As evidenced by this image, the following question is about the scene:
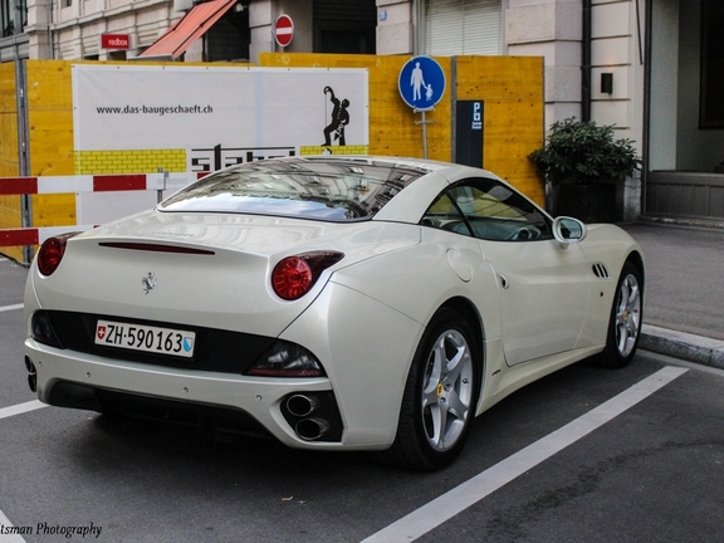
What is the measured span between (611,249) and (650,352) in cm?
135

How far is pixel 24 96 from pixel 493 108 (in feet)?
22.0

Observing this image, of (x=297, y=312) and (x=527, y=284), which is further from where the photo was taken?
(x=527, y=284)

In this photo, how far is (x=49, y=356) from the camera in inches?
195

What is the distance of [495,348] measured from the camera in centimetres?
559

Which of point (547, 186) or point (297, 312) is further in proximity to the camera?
point (547, 186)

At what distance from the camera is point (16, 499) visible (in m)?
4.68

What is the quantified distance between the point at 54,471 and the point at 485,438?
2199 mm

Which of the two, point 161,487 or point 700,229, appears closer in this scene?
point 161,487

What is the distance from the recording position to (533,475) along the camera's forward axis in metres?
5.11

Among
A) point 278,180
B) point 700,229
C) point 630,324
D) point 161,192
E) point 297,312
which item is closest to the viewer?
point 297,312

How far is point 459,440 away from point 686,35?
41.9 feet

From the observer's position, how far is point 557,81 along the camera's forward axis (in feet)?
53.1

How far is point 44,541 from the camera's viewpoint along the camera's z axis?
422 cm

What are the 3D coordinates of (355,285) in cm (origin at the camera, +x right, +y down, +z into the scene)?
(-3, 6, 457)

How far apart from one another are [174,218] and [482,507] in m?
2.03

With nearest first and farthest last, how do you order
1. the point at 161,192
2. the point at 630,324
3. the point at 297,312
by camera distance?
the point at 297,312, the point at 630,324, the point at 161,192

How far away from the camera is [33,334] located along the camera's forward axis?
5146mm

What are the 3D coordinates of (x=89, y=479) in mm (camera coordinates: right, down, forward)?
(-1243, 951, 4947)

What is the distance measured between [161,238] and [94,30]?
30706 millimetres

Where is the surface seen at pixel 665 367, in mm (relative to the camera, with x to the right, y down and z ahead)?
(2118, 671, 7599)

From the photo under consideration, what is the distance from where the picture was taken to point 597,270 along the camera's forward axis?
687 cm

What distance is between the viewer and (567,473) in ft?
16.9
